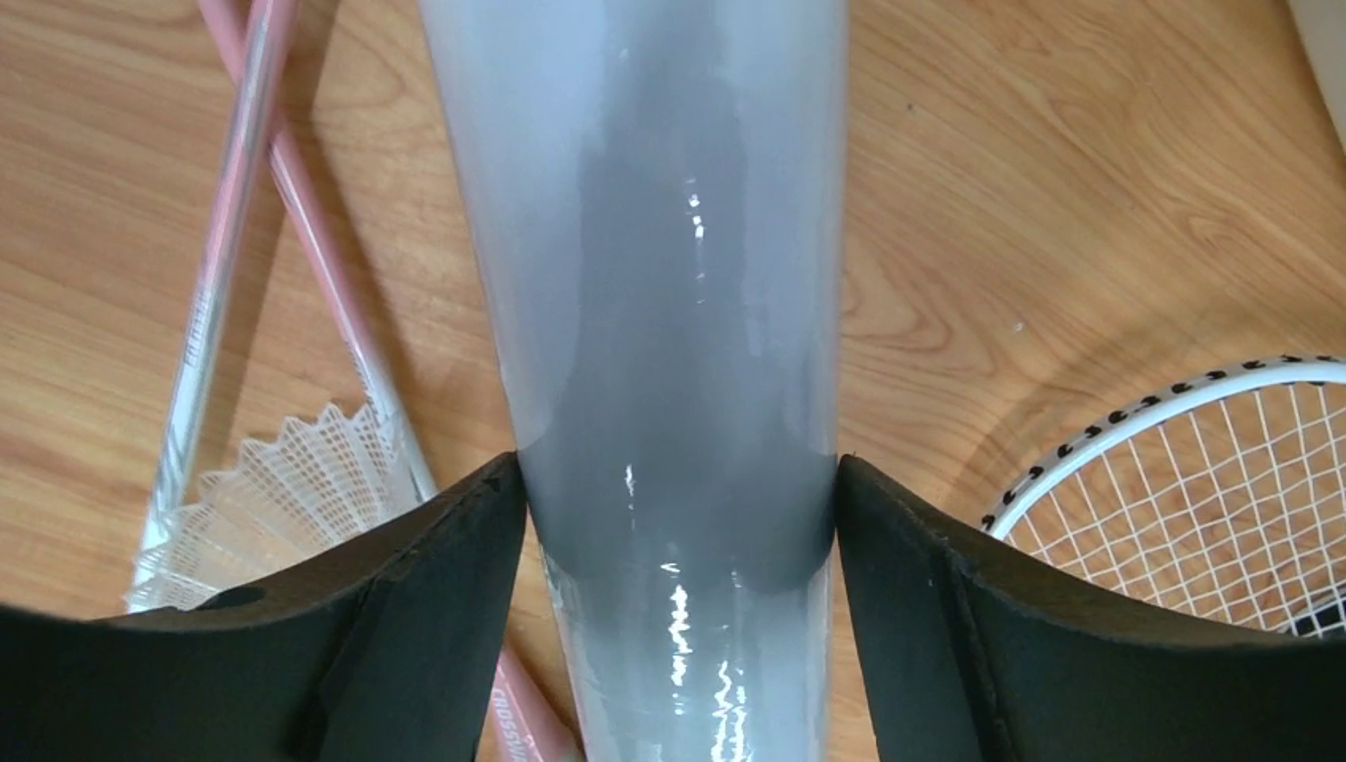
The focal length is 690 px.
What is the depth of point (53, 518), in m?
0.179
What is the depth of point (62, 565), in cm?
18.4
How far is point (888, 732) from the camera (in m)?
0.108
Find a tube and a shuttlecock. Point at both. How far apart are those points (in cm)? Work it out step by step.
Tube: pixel (646, 111), depth ≈ 8.9 cm
Shuttlecock: pixel (315, 484), depth ≈ 18.2 cm
Offset in the image plane ≈ 11.2 cm
Depth offset = 18.2 - 8.9 = 9.3 cm
Straight-line distance = √(offset in the image plane² + depth offset²) = √(11.2² + 9.3²) = 14.6 cm
